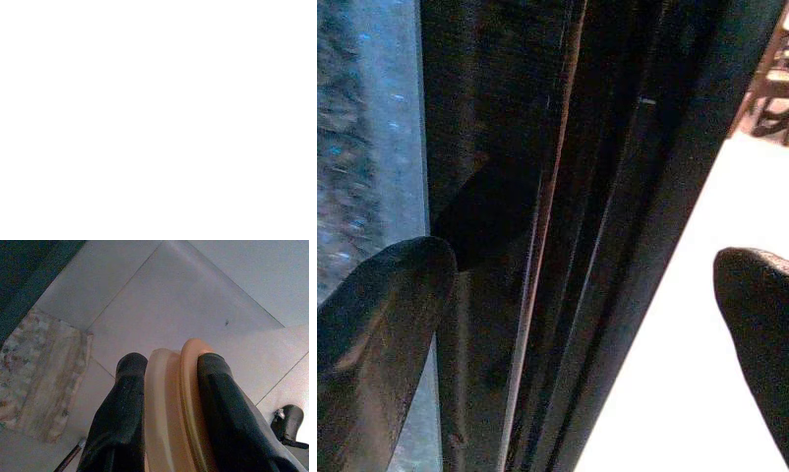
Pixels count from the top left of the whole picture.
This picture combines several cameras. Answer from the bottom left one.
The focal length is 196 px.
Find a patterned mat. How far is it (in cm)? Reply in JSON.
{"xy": [43, 376], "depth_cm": 62.1}
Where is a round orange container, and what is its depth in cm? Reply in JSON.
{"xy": [169, 409], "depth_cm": 7.1}
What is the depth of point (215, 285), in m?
0.61
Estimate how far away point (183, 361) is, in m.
0.08
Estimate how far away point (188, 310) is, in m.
0.62
